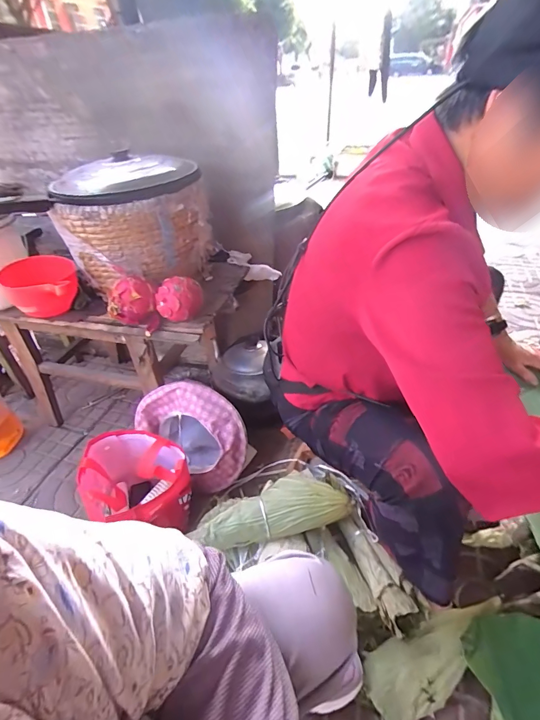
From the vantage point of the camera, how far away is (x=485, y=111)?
1.389 feet

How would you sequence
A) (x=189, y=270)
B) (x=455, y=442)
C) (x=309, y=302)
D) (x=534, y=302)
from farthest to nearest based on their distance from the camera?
(x=534, y=302) → (x=189, y=270) → (x=309, y=302) → (x=455, y=442)

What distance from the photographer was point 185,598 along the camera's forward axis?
26.0 centimetres

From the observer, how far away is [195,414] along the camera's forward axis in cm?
85.6

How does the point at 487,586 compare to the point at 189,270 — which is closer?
the point at 487,586

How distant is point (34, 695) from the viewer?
0.15 m

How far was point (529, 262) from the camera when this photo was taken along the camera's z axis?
1.94m

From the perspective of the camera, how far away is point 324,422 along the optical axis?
67.2 cm

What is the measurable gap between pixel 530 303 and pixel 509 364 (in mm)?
1052

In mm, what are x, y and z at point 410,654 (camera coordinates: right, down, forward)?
(247, 515, 641)

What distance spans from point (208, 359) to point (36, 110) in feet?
3.05

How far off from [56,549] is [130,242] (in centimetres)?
71.0

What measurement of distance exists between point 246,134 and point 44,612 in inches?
46.90

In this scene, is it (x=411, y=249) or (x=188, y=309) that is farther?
(x=188, y=309)

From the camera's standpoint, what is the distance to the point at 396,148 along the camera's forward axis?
492mm

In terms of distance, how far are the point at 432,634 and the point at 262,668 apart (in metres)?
0.56

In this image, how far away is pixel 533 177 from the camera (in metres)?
0.44

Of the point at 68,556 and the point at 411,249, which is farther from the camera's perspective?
the point at 411,249

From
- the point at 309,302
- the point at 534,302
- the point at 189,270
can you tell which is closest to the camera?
the point at 309,302

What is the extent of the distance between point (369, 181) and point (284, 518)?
2.049ft

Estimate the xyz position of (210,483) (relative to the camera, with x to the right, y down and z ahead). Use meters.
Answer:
(-0.147, 0.305, 0.903)

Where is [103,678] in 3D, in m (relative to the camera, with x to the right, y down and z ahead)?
(-0.083, 0.160, 0.183)

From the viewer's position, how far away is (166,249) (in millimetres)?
815
